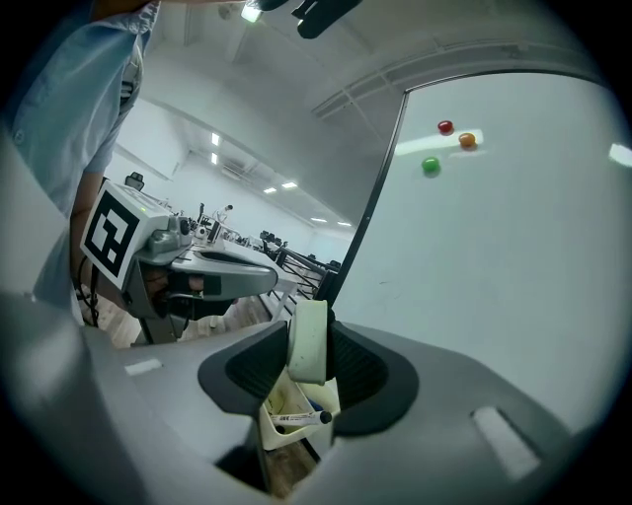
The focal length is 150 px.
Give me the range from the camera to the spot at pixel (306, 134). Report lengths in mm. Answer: Approximately 2097 millimetres.
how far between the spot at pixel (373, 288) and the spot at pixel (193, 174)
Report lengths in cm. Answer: Approximately 664.8 centimetres.
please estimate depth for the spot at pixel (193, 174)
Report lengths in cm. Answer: Approximately 421.6 centimetres.
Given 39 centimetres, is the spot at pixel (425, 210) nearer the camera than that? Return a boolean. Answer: True
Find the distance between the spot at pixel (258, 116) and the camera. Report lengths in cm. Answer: Approximately 170.5 centimetres.
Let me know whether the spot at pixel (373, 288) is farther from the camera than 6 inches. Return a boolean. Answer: True
